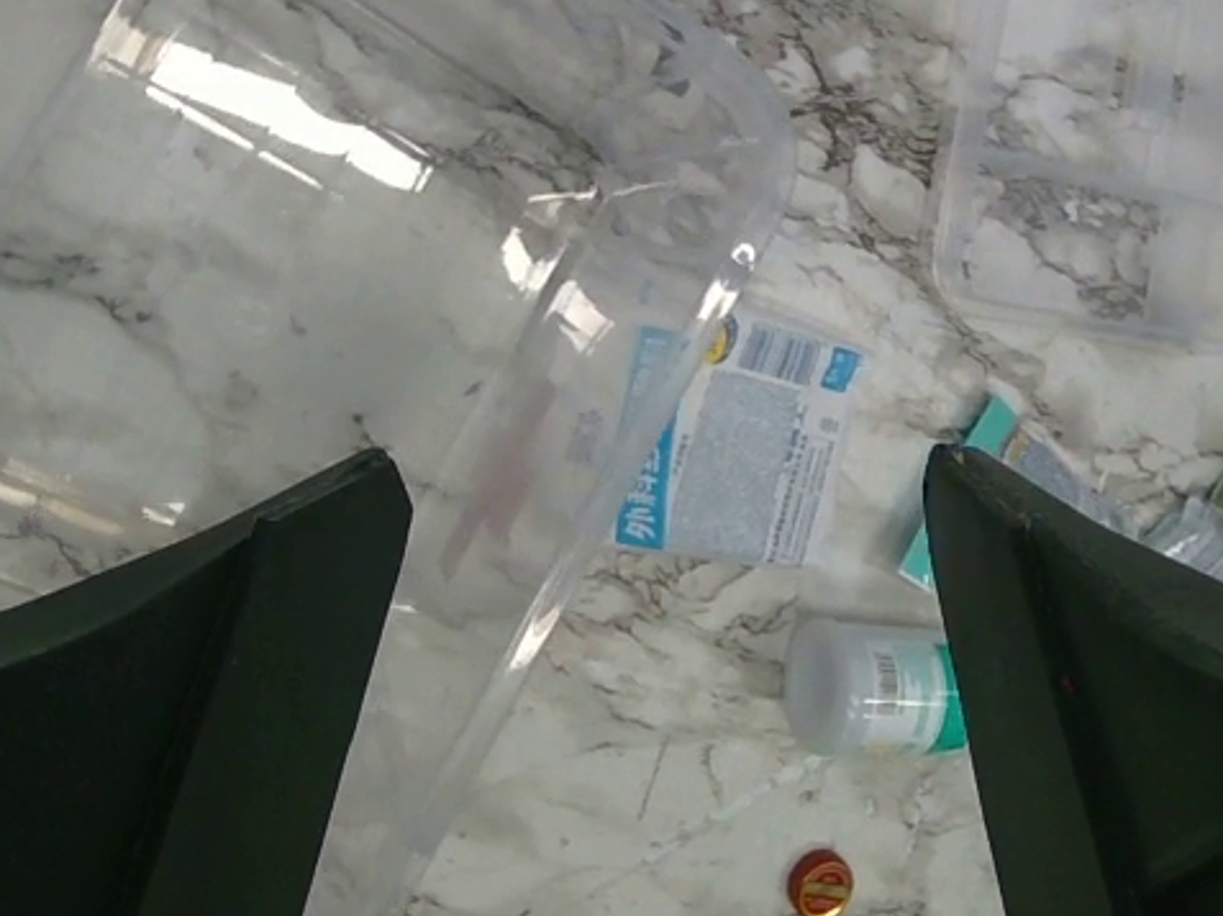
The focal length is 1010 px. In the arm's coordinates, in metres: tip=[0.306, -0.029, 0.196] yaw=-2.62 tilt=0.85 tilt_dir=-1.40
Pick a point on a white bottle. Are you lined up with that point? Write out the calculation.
White bottle: pixel (865, 686)
Going straight down, the gripper lands at: (469, 352)
Offset right in the image ~ 0.122 m
Offset up in the image ~ -0.114 m
Image right, in the arm's axes = (cos(yaw), sin(yaw)) = (cos(-2.62), sin(-2.62)) = (-0.867, -0.498)
Image up, in the arm's axes = (-sin(yaw), cos(yaw)) = (0.498, -0.867)
Move = offset right * image right + offset up * image up = 0.122 * (-0.867, -0.498) + (-0.114) * (0.498, -0.867) = (-0.163, 0.038) m
New position = tip + move = (0.306, -0.029) + (-0.163, 0.038) = (0.143, 0.009) m
Length of the move = sqrt((-0.163)**2 + 0.038**2) = 0.167 m
Lined up (within 0.02 m)? 0.167 >= 0.02, so no
